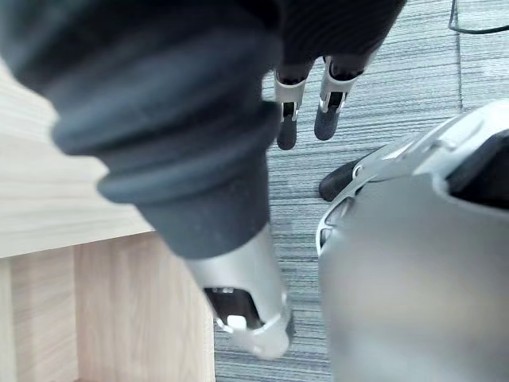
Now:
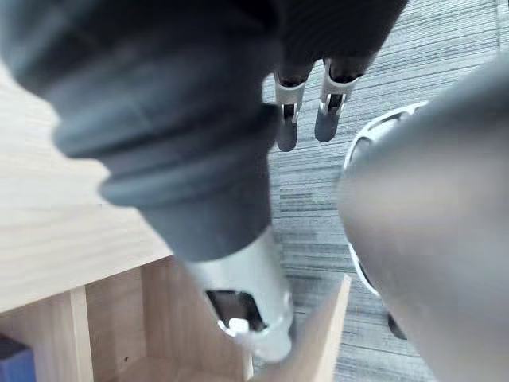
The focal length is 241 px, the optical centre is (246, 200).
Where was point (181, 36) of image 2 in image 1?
on the gripper
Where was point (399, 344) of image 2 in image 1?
hidden
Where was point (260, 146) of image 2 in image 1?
on the gripper
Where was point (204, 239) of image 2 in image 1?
on the gripper
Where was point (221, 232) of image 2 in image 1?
on the gripper
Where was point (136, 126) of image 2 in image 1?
on the gripper
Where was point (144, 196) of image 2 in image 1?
on the gripper
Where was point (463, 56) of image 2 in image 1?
[429, 56]
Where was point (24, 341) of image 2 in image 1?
out of view
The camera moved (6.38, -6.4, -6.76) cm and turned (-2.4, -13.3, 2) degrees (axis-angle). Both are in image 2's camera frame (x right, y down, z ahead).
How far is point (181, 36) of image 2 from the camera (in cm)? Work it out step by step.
Same point in image 1: it moves with the camera, so can't triangulate
Depth by eye ≈ 3.6 cm
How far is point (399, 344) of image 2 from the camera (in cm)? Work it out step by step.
Same point in image 1: hidden, so can't triangulate
Depth by eye ≈ 55.0 cm
